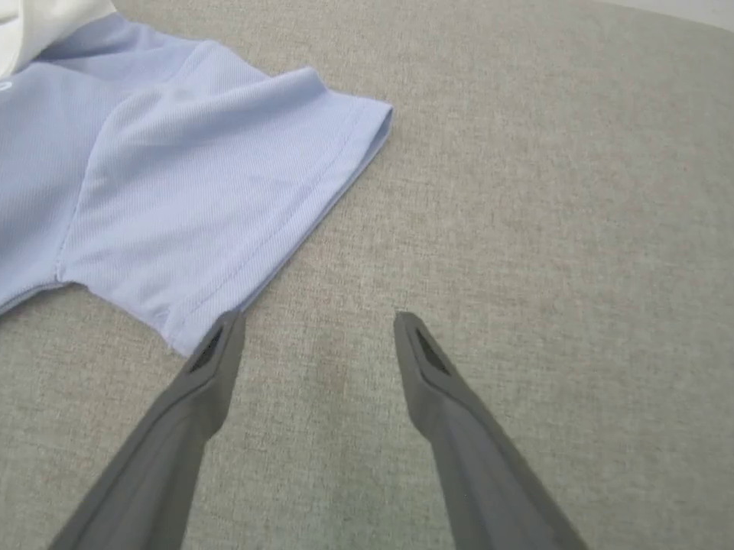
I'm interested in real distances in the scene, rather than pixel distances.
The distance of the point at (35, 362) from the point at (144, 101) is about 123 mm.
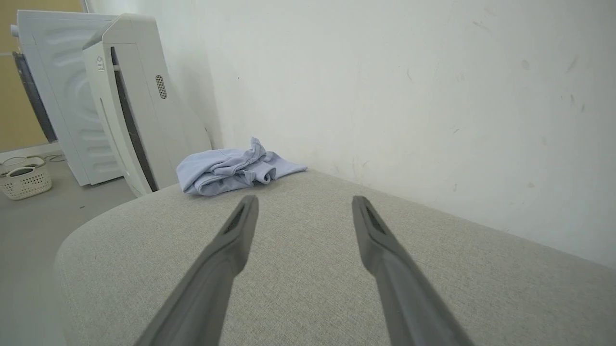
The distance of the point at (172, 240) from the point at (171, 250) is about 23 mm.
